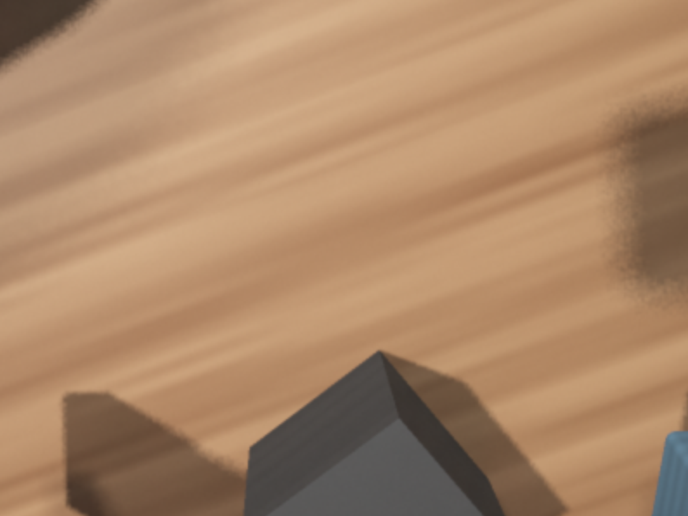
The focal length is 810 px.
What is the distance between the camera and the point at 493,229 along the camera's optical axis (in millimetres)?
124

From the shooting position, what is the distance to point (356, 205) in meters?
0.122

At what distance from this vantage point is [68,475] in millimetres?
131

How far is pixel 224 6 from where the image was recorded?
112mm

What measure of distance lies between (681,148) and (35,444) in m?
0.111

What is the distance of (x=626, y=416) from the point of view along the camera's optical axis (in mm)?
134

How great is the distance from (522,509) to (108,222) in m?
0.083

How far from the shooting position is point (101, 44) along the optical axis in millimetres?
113

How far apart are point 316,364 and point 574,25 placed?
0.210 ft

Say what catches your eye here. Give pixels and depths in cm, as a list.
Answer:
- block (376,515): 10.9 cm

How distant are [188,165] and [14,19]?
3.1 centimetres

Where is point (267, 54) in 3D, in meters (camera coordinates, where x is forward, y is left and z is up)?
(0.115, 0.011, 0.029)

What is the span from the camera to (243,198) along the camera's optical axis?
120 millimetres

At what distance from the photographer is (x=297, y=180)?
0.393 ft

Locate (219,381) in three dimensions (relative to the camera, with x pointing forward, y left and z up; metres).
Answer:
(0.128, 0.020, -0.020)
